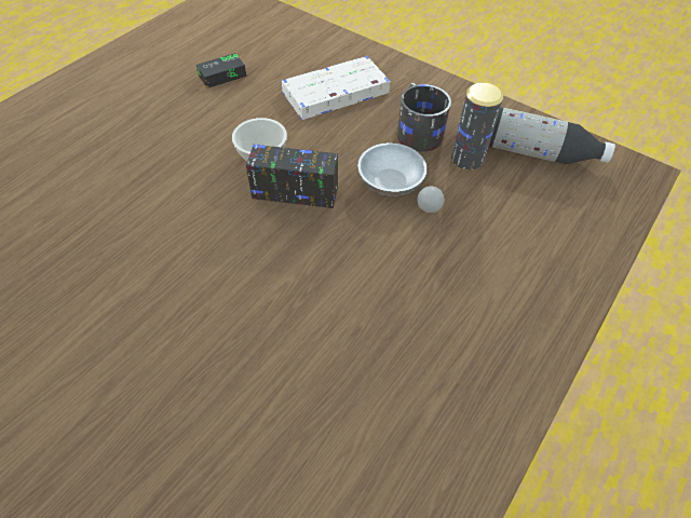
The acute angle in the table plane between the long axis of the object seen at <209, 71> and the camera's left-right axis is 30 degrees.
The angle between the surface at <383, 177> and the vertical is 90 degrees.
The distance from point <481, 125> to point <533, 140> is 11cm.
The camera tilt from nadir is 36 degrees.
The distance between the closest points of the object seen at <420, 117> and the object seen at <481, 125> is 3cm.
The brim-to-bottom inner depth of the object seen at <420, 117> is 7cm.
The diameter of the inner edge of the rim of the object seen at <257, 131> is 8cm.
